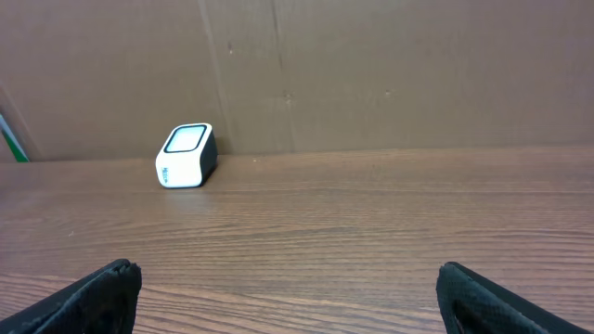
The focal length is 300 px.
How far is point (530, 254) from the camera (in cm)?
32.3
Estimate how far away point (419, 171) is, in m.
0.514
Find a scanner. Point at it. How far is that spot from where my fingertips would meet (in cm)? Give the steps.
Where the fingertips would meet: pixel (293, 276), depth ~ 9.5 cm
Scanner: pixel (186, 155), depth ~ 55.4 cm
Forward = object depth - fingertip depth = 55.4 - 9.5 = 45.9 cm
Right of the fingertips ~ -19.9 cm
Down from the fingertips ~ -5.4 cm
Distance = sqrt(forward**2 + right**2 + down**2) = sqrt(45.9**2 + (-19.9)**2 + (-5.4)**2) = 50.3 cm
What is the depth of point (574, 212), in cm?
37.2
